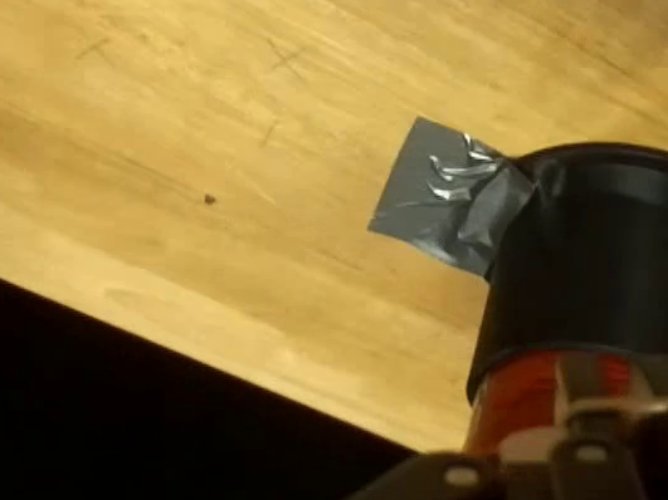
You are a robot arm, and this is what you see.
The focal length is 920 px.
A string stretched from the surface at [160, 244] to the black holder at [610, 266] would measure 20.5 centimeters.
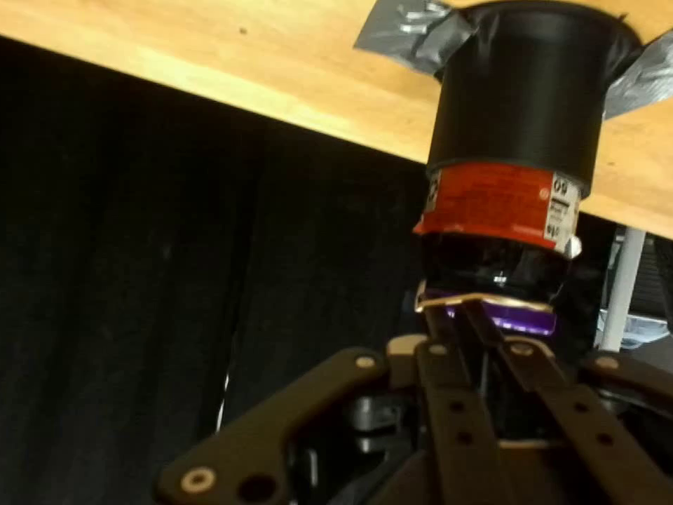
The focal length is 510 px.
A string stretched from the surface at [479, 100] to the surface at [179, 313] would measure 53.3 centimeters.
